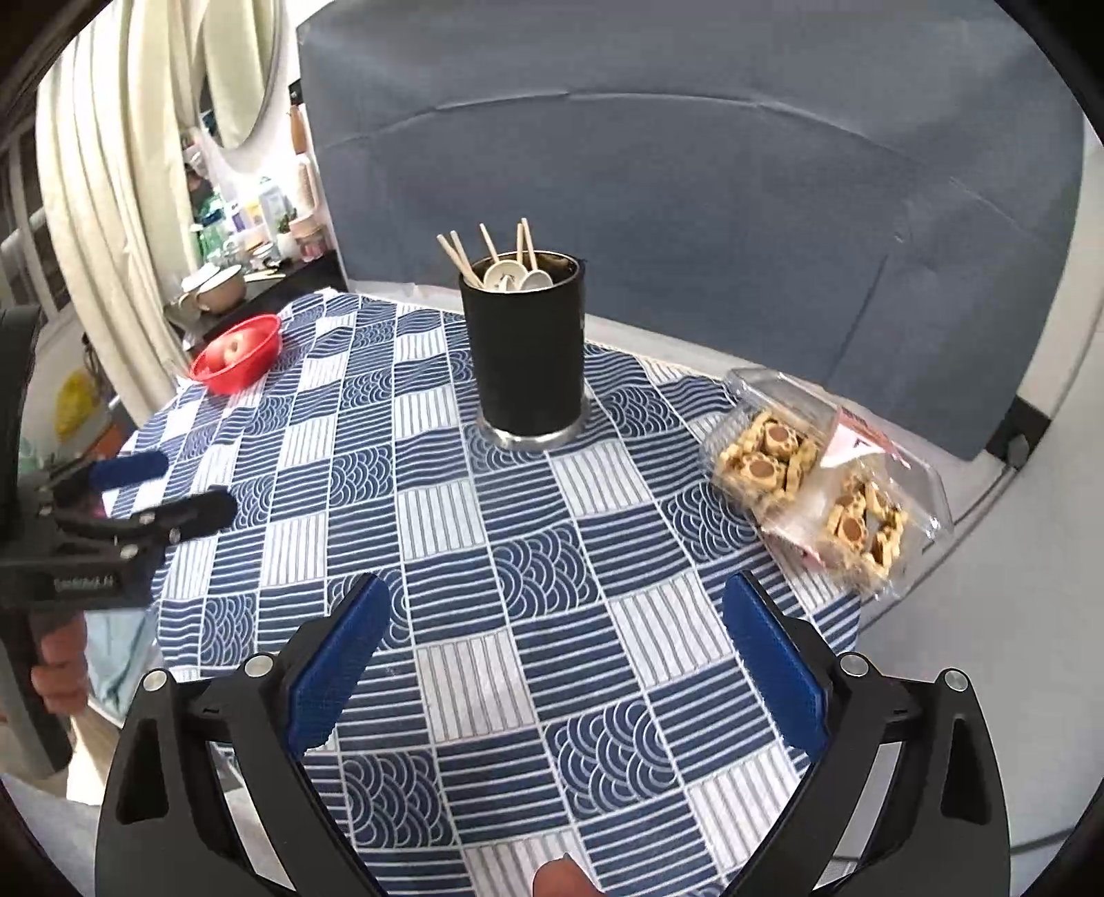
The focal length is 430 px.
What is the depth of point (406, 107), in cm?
44.1
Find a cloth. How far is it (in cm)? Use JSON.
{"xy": [553, 695], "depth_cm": 25.2}
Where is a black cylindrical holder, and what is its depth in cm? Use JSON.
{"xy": [526, 337], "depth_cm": 32.8}
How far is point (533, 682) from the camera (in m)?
0.259
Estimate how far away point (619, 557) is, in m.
0.323
